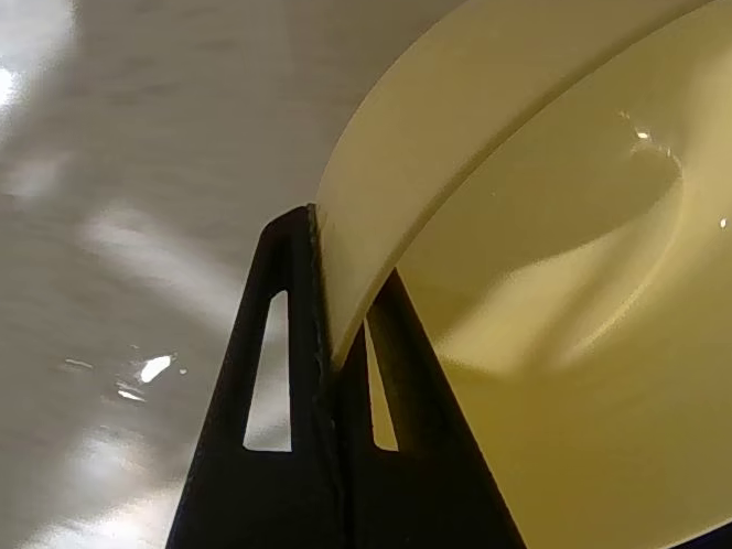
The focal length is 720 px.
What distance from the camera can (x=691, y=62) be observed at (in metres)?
0.15

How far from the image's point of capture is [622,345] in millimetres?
181

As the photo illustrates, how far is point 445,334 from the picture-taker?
17.5cm

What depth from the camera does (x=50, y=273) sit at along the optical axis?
0.611ft

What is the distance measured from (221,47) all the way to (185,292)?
7.1 cm

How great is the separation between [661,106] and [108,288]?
14.3cm

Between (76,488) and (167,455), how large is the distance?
0.03m

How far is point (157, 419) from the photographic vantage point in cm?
22.3

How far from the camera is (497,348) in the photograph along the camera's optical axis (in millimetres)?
181

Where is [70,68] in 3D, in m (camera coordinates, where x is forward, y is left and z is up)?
(0.161, 0.071, 0.049)

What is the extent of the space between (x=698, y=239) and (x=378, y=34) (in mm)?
88

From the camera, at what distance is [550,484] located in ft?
0.56

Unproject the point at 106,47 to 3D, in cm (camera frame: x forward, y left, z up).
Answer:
(16.2, 6.2, 5.4)

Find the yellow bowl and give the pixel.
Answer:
(693, 301)

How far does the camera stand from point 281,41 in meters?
0.17
